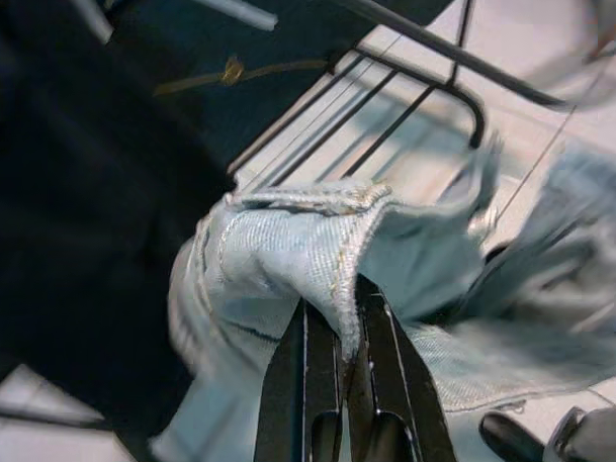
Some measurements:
<question>Which one is closer up, the point at (342, 300) or the point at (192, 446)?</question>
<answer>the point at (342, 300)</answer>
<question>Going by depth from the camera, is the point at (241, 260) the nearer one relative to the point at (438, 402)? (Y/N)</question>
<answer>N</answer>
<question>If I'm looking through this camera, how far away is the point at (341, 305)?</question>
<answer>approximately 7.6 centimetres</answer>
<question>depth from camera for the point at (354, 399)</question>
<answer>approximately 7.4 centimetres</answer>
<question>Give me the depth of the point at (367, 224).</question>
<answer>approximately 8.5 centimetres</answer>
<question>Compute the norm of the vector from the point at (241, 260) to the point at (438, 402).</question>
<answer>approximately 5.9 centimetres</answer>
